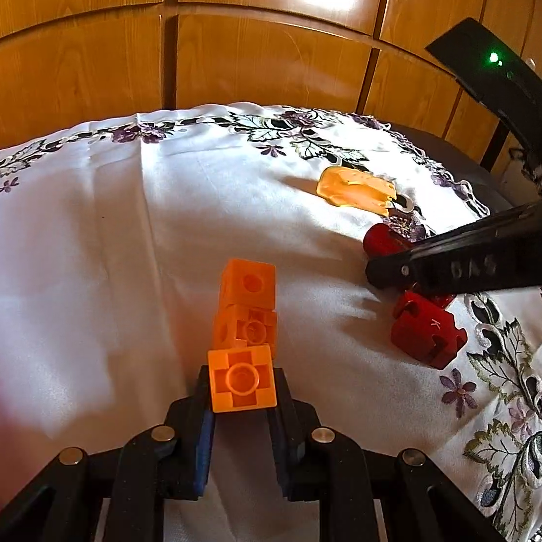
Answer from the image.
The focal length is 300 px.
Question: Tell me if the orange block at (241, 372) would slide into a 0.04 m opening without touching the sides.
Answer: Yes

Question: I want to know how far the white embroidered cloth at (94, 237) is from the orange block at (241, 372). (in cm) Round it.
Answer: 13 cm

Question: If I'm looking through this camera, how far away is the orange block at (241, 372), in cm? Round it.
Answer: 9 cm

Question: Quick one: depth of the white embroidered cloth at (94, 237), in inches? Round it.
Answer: 7 in

